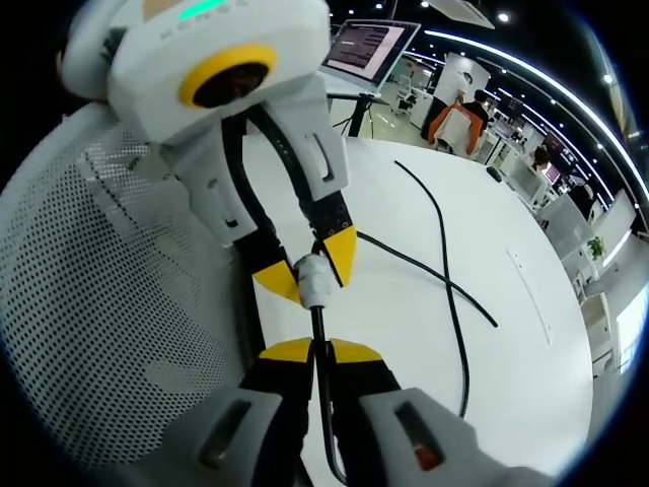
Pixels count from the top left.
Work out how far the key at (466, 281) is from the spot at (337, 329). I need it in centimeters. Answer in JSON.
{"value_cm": null}

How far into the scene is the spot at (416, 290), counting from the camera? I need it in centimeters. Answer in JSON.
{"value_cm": 28.3}

